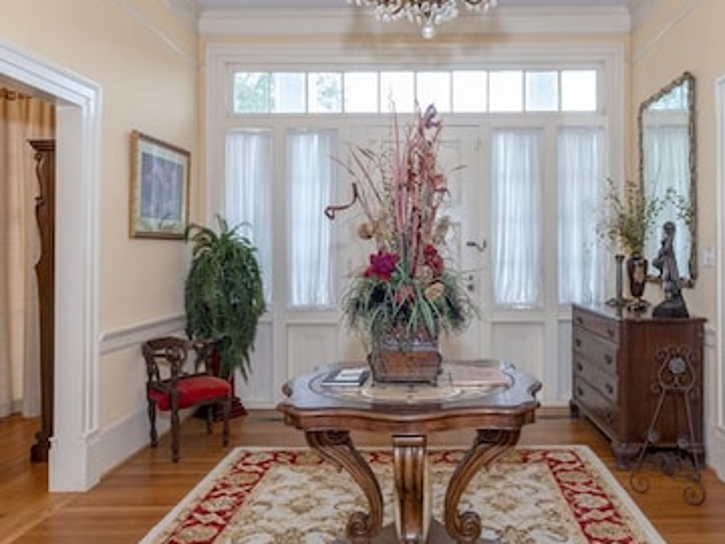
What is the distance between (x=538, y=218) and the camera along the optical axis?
6.00 metres

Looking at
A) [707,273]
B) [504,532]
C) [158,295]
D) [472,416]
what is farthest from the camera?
[158,295]

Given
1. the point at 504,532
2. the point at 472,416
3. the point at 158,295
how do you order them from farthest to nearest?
the point at 158,295 → the point at 504,532 → the point at 472,416

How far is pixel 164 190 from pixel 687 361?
12.7 feet

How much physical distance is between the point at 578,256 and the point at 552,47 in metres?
1.84

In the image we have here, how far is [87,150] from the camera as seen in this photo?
4208 mm

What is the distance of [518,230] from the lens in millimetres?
6013

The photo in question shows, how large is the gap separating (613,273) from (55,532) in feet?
14.8

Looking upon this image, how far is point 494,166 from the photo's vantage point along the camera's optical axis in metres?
5.99

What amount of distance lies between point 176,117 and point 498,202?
2.78 meters

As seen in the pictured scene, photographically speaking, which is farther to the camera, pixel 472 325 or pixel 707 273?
pixel 472 325

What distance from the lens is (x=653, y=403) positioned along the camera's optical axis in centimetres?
438

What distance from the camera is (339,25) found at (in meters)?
5.96

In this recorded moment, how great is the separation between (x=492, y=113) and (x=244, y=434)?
333 cm

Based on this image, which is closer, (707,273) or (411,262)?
(411,262)

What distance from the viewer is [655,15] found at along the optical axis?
5.21 meters

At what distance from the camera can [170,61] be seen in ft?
18.0

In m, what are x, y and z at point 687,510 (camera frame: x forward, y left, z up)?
(3.70, -1.73, -1.26)

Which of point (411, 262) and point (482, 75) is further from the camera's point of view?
point (482, 75)

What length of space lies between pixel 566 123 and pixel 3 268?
4.92m

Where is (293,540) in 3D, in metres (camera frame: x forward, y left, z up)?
(3.44, 0.32, -1.27)

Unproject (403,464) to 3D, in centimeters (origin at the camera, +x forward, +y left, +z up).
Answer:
(271, -16, -72)

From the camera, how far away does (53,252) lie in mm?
4662
